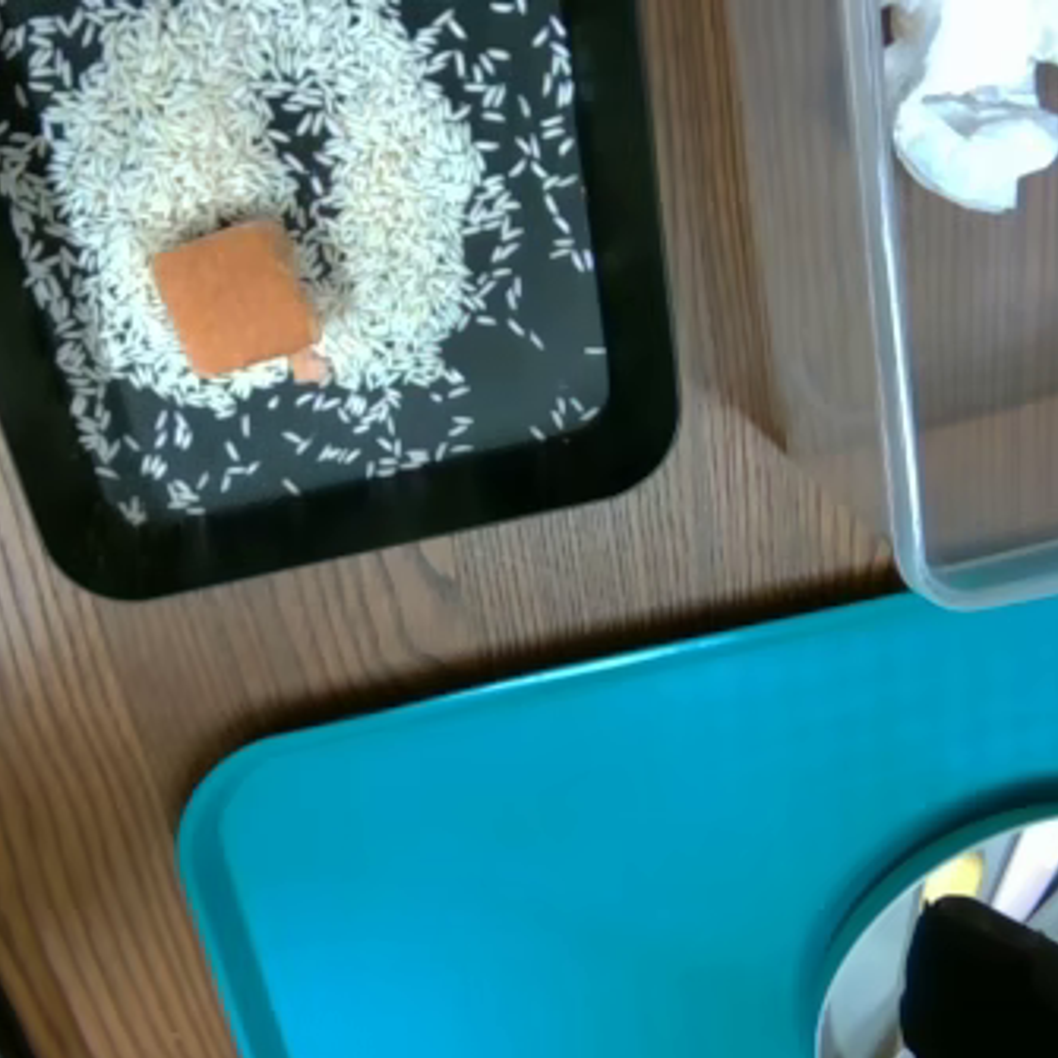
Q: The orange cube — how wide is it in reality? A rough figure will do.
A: Around 0.04m.
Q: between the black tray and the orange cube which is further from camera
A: The black tray.
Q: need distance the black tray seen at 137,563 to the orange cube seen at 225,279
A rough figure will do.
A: Around 0.10m.
